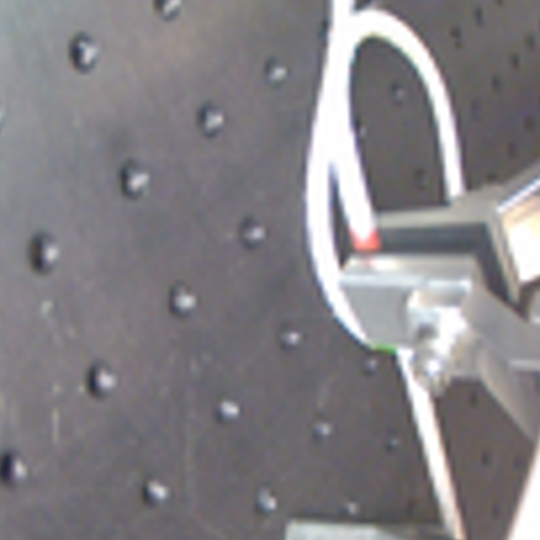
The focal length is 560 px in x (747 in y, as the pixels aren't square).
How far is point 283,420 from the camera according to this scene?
0.498ft

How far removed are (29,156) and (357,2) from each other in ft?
0.364

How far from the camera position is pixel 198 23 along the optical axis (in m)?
0.135

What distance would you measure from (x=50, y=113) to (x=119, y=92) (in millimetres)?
17

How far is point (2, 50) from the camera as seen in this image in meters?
0.105

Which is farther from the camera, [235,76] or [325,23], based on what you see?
[325,23]

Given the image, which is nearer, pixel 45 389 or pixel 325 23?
pixel 45 389

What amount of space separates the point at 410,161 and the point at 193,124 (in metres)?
0.086

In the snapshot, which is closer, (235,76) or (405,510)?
(235,76)

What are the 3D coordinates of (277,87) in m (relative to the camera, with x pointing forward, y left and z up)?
(0.152, -0.002, 0.038)

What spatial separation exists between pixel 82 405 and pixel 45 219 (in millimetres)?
31

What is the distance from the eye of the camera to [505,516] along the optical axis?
0.777ft

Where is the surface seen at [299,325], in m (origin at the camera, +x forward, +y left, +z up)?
(0.155, -0.008, -0.012)

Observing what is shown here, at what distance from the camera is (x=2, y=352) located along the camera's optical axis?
10.5cm

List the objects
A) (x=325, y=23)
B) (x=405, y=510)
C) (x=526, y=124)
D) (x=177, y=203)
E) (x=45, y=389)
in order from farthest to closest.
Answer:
1. (x=526, y=124)
2. (x=405, y=510)
3. (x=325, y=23)
4. (x=177, y=203)
5. (x=45, y=389)

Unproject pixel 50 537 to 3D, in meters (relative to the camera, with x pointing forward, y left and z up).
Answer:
(0.111, 0.047, -0.043)

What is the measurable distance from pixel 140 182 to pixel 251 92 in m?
0.037

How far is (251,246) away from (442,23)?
112mm

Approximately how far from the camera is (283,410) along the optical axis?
15.2cm

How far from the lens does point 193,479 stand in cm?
13.3

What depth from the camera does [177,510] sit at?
13.1cm

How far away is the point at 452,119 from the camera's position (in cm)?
20.6

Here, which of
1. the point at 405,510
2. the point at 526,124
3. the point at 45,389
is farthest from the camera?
the point at 526,124
